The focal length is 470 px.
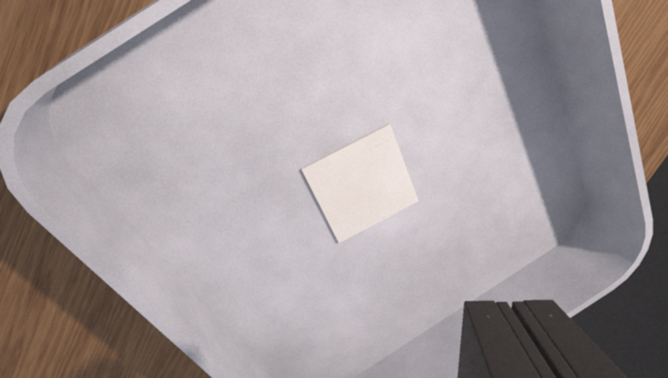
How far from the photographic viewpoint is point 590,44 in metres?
0.21

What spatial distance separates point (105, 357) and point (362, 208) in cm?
15.8

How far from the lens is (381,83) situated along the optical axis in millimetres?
225

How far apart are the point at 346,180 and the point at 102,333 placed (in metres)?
0.15

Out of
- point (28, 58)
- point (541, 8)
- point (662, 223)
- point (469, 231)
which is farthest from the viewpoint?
point (662, 223)

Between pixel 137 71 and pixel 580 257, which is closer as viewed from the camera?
pixel 137 71

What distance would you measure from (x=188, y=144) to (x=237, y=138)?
2.2 cm

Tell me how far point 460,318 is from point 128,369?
0.652 feet

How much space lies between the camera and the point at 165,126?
205 millimetres

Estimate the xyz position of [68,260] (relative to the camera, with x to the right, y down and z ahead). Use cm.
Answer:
(-12.6, 3.4, 22.1)

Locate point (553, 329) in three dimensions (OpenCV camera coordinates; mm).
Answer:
(41, 26, 87)

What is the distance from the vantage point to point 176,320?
204mm

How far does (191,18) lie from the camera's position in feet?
0.62

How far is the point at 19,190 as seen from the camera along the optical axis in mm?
157

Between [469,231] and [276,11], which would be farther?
[469,231]

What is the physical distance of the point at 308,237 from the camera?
249 mm

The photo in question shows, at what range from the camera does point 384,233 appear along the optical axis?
0.861 feet

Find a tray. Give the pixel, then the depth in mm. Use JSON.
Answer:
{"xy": [294, 87], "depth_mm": 214}

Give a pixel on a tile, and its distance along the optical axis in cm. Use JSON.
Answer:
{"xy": [361, 183], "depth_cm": 24.2}
